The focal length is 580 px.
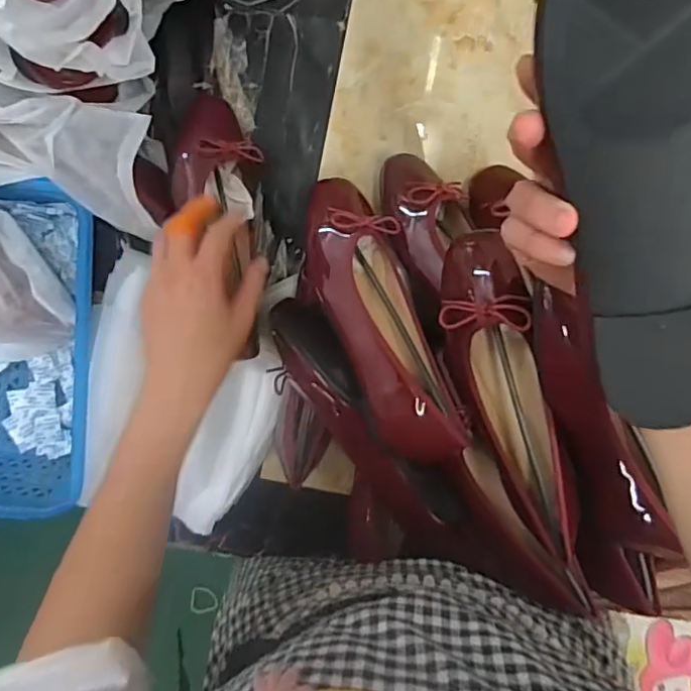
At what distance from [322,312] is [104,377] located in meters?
0.235

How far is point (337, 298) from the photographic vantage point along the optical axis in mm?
510

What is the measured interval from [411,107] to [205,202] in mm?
241

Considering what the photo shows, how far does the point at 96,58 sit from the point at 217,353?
261 millimetres

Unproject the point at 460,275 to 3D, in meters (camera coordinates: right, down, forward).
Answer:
(0.091, -0.059, 0.471)

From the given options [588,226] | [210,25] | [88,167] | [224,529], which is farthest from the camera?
[224,529]

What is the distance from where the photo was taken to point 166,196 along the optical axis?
0.530m

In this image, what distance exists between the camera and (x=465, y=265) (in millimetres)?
468

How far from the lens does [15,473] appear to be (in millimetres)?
620

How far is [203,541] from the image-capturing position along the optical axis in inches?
26.44

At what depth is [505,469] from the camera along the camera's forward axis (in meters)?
0.489

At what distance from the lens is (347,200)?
1.723 ft

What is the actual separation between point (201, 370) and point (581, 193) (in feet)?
0.895

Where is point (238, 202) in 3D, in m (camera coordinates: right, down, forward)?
(-0.106, -0.143, 0.554)

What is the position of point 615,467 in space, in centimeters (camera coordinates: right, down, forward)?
(20.8, 9.0, 48.4)

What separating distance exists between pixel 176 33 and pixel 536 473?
1.707 feet

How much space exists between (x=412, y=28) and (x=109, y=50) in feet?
0.921

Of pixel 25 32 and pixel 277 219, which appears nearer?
pixel 25 32

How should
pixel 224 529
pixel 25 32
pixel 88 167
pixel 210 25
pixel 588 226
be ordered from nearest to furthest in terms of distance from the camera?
1. pixel 588 226
2. pixel 25 32
3. pixel 88 167
4. pixel 210 25
5. pixel 224 529

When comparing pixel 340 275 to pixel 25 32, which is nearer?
pixel 25 32

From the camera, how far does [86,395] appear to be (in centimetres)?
55.8

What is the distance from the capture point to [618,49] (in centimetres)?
20.6

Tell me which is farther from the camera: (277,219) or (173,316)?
(277,219)
